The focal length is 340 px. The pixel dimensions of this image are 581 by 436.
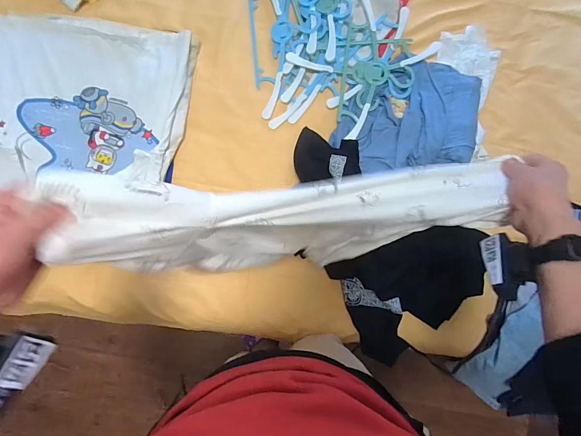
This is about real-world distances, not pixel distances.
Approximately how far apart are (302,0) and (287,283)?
0.65 m

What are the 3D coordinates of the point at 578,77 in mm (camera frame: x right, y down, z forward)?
(705, -343, 839)

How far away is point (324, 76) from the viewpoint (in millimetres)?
779

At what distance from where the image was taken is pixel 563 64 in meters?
0.84

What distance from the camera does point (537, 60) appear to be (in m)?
0.83

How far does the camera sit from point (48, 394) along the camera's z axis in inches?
45.43

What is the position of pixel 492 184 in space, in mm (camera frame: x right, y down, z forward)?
(255, -42, 433)

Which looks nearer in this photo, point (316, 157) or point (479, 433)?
point (316, 157)

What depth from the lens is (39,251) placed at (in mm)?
284

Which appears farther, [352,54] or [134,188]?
[352,54]

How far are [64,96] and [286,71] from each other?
1.611 feet

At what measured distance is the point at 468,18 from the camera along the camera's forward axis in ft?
2.78

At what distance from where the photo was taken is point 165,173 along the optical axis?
2.426ft

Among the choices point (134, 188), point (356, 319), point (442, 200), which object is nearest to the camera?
point (134, 188)

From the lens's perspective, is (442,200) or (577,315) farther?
(442,200)

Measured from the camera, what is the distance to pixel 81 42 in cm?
75.0

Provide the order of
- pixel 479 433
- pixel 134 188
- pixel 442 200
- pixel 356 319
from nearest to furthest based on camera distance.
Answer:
1. pixel 134 188
2. pixel 442 200
3. pixel 356 319
4. pixel 479 433

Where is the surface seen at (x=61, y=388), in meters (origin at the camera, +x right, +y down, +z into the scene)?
(-0.771, 0.574, 1.154)

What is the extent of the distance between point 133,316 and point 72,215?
1.763 ft

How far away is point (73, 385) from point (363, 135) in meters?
1.24

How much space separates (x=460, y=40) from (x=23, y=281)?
3.107 feet

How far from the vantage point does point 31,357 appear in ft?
0.89

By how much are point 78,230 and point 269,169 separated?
1.739 ft
